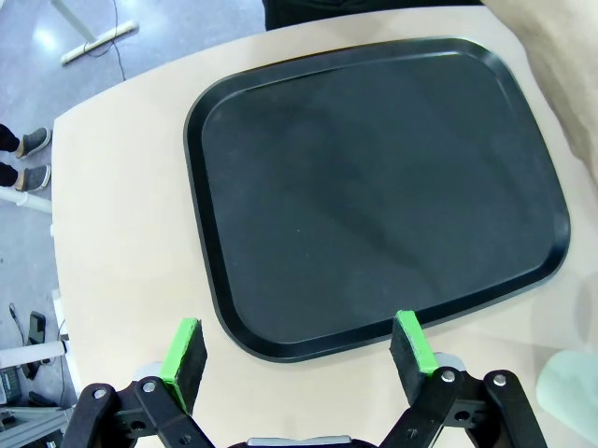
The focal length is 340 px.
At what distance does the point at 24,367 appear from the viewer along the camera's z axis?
46.41 inches

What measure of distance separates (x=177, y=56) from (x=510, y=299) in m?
1.535

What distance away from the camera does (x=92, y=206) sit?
0.309 m

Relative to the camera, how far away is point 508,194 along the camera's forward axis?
27.8 centimetres

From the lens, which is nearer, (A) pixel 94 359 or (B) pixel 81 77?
(A) pixel 94 359

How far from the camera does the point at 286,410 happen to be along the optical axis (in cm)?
26.9

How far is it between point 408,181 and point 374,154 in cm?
3.9

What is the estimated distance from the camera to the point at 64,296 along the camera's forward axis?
0.298 meters

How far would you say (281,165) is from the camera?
0.297 m

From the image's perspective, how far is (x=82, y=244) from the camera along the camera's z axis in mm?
304

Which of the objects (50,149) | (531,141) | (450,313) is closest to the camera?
(450,313)

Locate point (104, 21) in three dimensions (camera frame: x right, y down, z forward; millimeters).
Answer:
(-1086, -1173, 1416)

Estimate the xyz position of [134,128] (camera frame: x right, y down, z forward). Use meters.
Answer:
(-0.173, -0.107, 0.319)

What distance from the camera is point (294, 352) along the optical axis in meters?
0.265

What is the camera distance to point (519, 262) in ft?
0.881

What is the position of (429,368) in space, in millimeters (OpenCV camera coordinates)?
(42, 44, 95)

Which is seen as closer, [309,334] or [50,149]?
[309,334]

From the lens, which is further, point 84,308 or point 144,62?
point 144,62

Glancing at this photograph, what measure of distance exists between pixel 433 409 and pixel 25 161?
6.463 feet

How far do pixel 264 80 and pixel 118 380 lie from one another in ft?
1.088

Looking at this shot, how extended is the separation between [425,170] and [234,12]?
1467mm

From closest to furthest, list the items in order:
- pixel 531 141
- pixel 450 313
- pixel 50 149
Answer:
pixel 450 313 < pixel 531 141 < pixel 50 149

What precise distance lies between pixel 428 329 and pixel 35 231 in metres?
1.688
